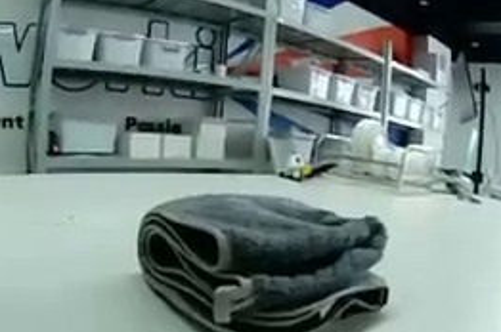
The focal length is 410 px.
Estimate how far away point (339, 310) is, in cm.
29.9
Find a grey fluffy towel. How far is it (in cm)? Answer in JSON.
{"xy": [261, 269], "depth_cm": 26.2}
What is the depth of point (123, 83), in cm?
280.9
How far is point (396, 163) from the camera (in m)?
1.28
